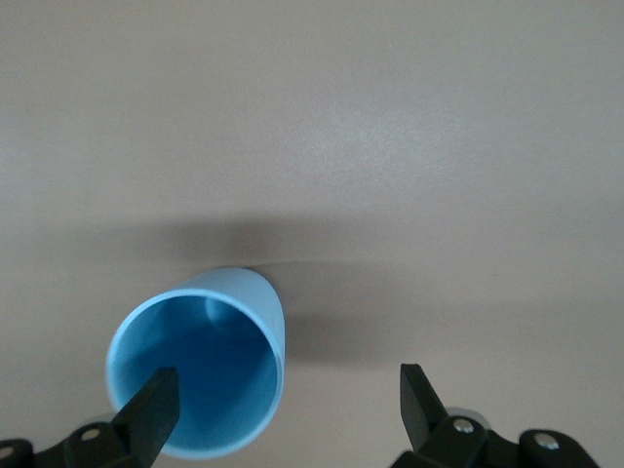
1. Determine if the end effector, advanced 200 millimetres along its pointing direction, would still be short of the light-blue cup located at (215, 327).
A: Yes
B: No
B
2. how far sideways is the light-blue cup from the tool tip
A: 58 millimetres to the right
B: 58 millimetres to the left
B
